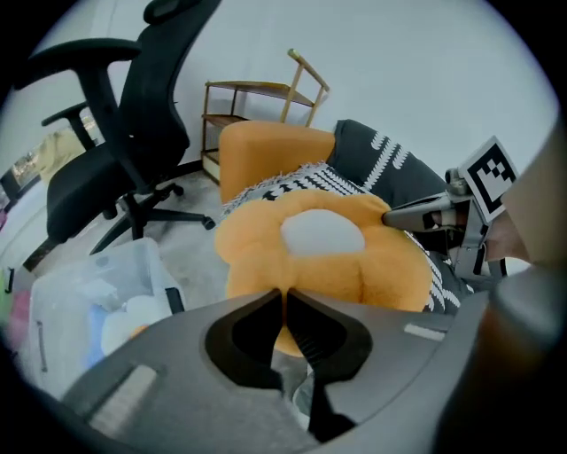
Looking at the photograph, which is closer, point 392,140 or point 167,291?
point 167,291

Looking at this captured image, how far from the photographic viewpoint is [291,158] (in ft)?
1.259

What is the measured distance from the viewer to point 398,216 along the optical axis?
140mm

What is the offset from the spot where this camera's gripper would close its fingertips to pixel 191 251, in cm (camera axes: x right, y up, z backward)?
(-43.0, -5.9, -43.3)

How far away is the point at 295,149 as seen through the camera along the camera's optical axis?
0.371 m

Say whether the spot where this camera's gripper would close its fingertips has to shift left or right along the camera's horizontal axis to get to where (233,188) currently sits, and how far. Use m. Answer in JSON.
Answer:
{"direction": "left", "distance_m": 0.129}

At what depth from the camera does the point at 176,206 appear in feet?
2.245

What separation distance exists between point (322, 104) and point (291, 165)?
1.750 feet

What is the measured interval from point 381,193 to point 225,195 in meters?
0.670

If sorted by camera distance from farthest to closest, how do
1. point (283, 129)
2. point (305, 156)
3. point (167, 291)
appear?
point (305, 156) → point (283, 129) → point (167, 291)

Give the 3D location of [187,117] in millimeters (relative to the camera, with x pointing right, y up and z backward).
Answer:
(-612, 700, -600)

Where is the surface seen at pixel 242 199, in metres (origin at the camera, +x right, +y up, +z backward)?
(-0.101, 0.069, -0.318)

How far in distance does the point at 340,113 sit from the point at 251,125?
604 millimetres

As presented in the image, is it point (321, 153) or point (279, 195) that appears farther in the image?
point (321, 153)

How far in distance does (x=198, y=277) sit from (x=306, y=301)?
573 mm

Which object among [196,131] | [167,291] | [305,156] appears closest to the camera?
[167,291]

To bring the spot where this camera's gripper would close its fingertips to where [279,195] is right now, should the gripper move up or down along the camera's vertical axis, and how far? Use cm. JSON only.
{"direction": "up", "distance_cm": 13.8}

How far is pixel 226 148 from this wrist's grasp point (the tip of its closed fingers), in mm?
290

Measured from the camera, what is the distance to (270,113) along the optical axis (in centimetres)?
73.3

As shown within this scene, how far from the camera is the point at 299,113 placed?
0.650 meters

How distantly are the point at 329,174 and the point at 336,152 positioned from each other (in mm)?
149

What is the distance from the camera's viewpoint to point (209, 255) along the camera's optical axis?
55.9cm

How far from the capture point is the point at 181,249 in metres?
0.529

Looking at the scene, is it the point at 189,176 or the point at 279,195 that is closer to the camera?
the point at 279,195

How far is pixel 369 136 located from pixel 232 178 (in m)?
0.622

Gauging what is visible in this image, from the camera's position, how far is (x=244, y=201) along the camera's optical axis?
0.320 meters

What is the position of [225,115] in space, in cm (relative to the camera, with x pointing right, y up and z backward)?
(-41.6, 80.1, -75.4)
